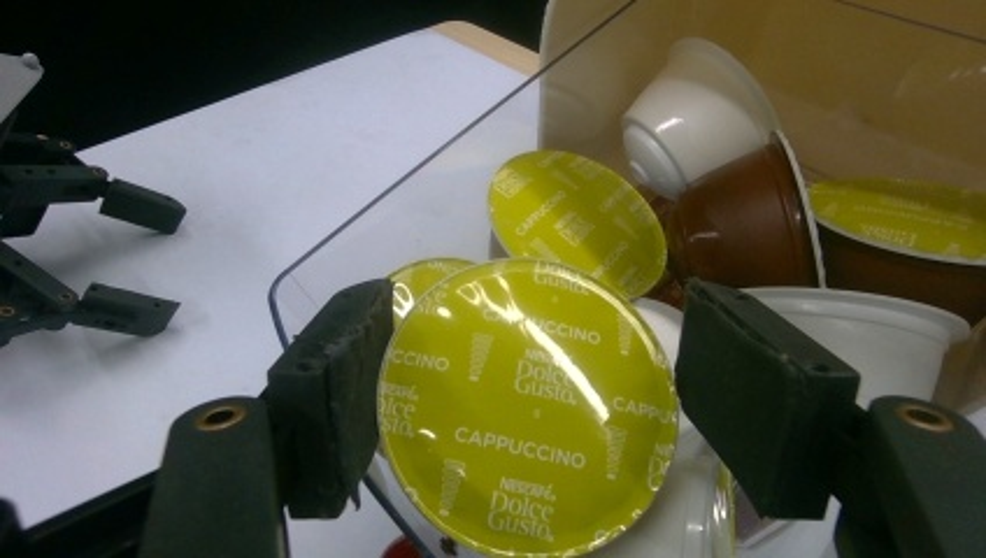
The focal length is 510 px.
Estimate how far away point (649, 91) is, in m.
0.158
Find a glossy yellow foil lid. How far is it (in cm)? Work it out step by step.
Pixel: (529, 401)
Edge pixels: (380, 406), (675, 406)
Size in pixels = 675 - 380 = 295 px
Actual size ≈ 4.7 cm
Distance from the camera = focal length * actual size / size in pixels = 510 * 4.7 / 295 = 8.1 cm
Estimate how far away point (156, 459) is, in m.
0.226
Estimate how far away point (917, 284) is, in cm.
10.7
